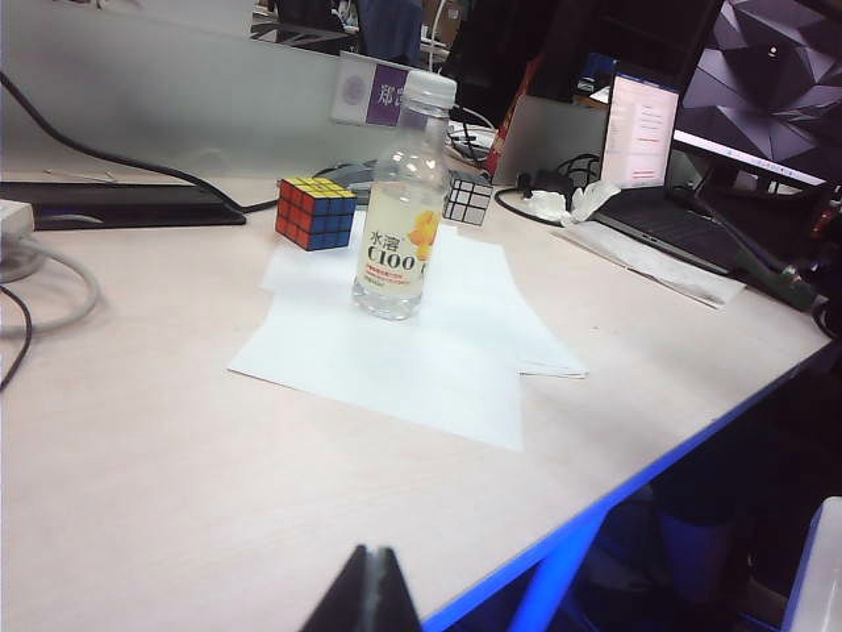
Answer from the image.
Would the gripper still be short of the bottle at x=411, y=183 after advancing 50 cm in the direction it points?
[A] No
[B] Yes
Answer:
A
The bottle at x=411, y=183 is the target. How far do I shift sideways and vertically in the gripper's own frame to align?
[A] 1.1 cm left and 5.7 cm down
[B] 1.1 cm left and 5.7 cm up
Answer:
A
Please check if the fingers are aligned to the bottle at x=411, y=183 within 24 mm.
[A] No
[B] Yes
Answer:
A
